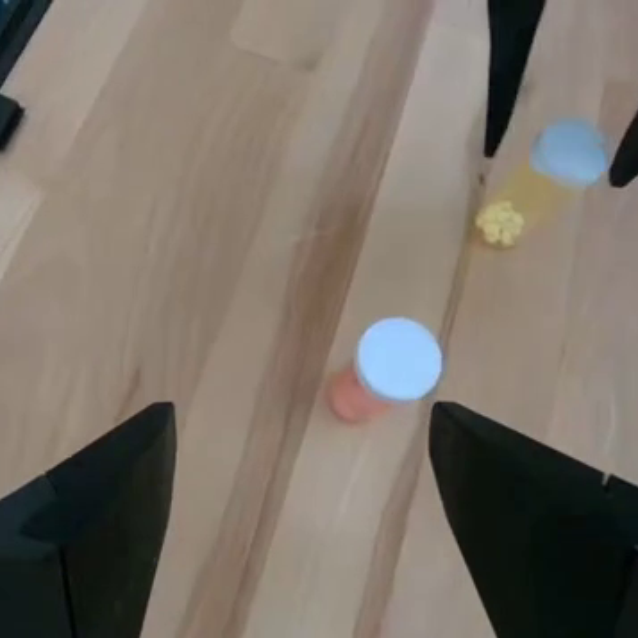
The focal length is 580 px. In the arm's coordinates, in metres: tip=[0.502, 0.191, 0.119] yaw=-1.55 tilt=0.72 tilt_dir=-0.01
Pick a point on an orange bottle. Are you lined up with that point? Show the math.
Orange bottle: at (383, 372)
Going straight down, the gripper lands at: (265, 481)
Gap right in the picture ≈ 0.032 m
Gap up in the picture ≈ 0.026 m
Picture right, in the arm's axes = (cos(yaw), sin(yaw)) = (cos(-1.55), sin(-1.55)) = (0.021, -1.000)
Picture up, in the arm's axes = (-sin(yaw), cos(yaw)) = (1.000, 0.021)
Move = gap right × picture right + gap up × picture up = 0.032 × (0.021, -1.000) + 0.026 × (1.000, 0.021) = (0.027, -0.031) m
Target = tip + move = (0.502, 0.191) + (0.027, -0.031) = (0.529, 0.160) m
Length of the move = √(0.027² + (-0.031)²) = 0.041 m
Lined up (within 0.02 m)? 0.041 ≥ 0.02, so no
